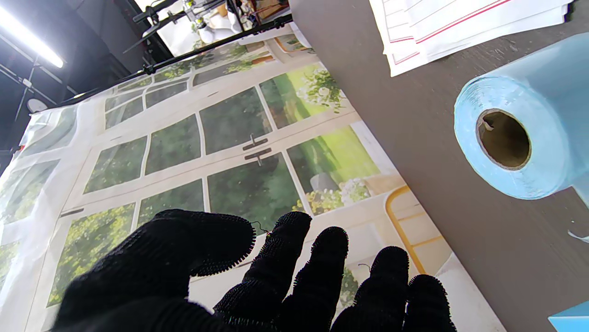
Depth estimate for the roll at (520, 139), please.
15.7 cm.

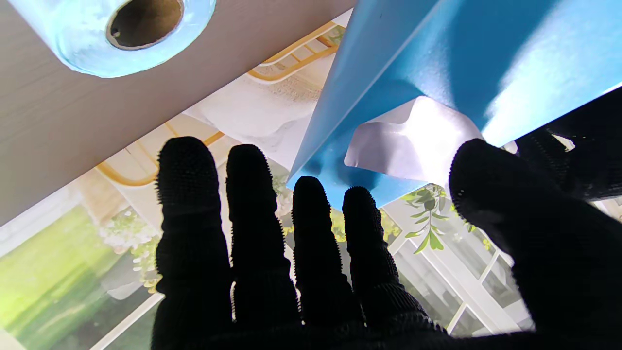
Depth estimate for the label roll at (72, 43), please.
12.1 cm.

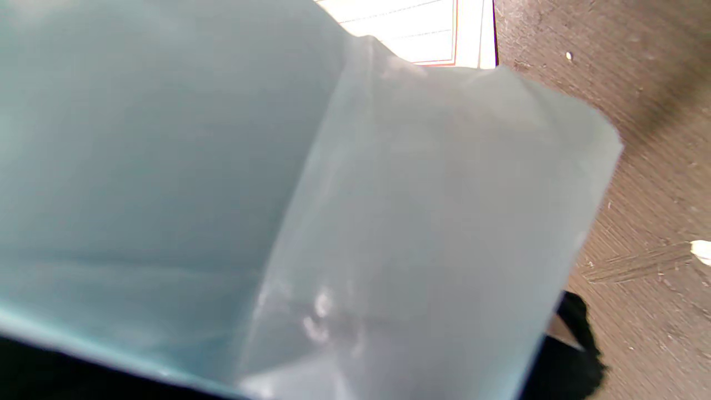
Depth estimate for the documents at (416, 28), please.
19.1 cm.

